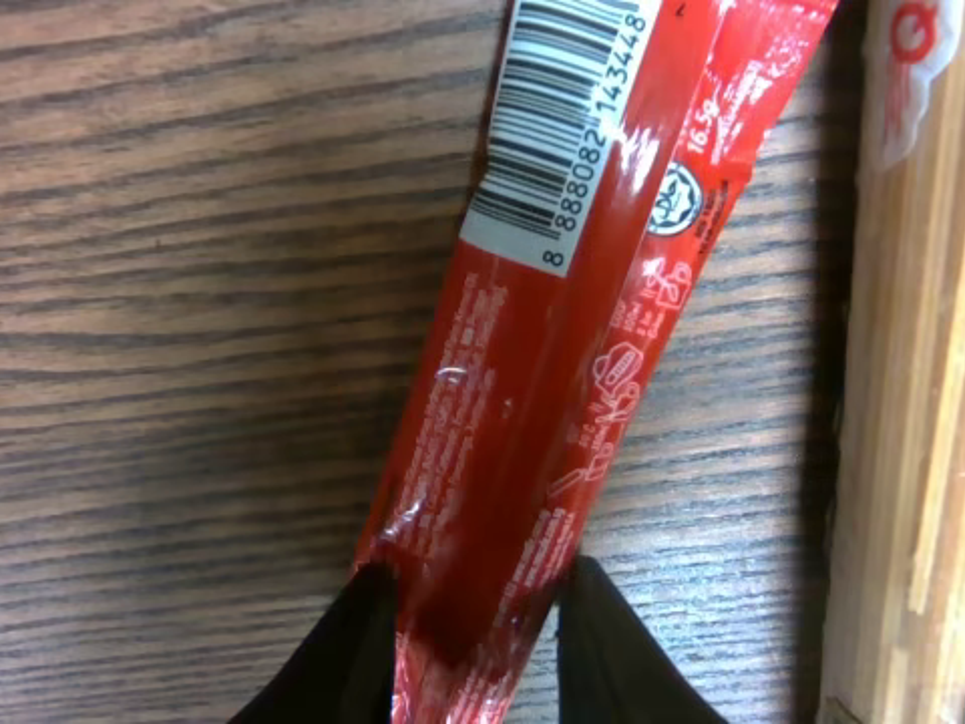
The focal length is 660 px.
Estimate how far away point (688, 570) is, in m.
0.10
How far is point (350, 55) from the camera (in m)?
0.08
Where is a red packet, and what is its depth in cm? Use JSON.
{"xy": [648, 83], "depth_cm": 7.3}
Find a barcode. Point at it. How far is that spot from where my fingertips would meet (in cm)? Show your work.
Where the fingertips would meet: pixel (461, 594), depth ~ 9.5 cm
Barcode: pixel (580, 39), depth ~ 7.4 cm
Ahead = object depth - fingertip depth = 7.4 - 9.5 = -2.1 cm
Right of the fingertips ~ 1.4 cm
Down from the fingertips ~ -7.1 cm
Straight-line distance = sqrt(ahead**2 + right**2 + down**2) = sqrt((-2.1)**2 + 1.4**2 + (-7.1)**2) = 7.5 cm
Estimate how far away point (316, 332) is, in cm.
9.1
